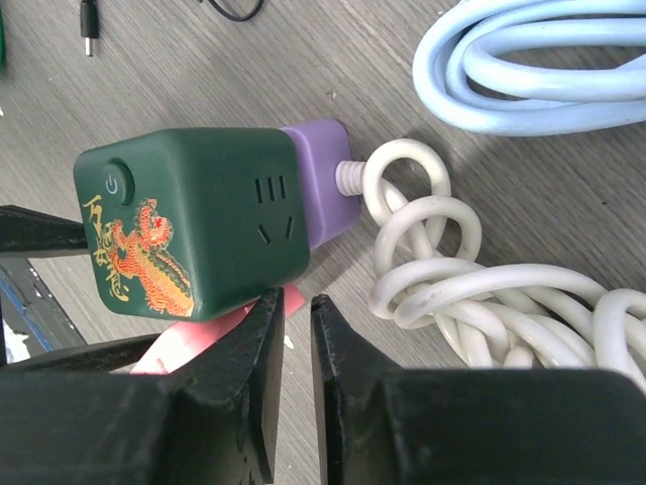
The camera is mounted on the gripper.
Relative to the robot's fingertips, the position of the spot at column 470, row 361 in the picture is lower.
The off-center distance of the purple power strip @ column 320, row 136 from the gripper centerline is 9 millimeters to the right.
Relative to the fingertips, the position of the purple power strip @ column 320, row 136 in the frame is higher.
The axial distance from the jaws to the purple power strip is 56 millimeters.
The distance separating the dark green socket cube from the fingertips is 54 millimeters.
